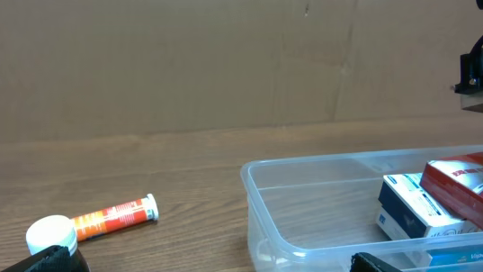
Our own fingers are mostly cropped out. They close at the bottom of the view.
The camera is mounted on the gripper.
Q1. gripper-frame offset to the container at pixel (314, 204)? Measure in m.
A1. 0.125 right / 0.127 down / 0.216 forward

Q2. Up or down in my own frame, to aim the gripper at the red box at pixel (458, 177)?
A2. down

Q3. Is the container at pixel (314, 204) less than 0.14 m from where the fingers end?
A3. no

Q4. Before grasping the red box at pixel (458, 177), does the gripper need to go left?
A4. no

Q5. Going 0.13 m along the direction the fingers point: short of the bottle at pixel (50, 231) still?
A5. no

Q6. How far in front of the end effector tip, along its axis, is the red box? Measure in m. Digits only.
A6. 0.163

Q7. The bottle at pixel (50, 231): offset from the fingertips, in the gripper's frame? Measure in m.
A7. 0.106 left / 0.058 down / 0.084 forward

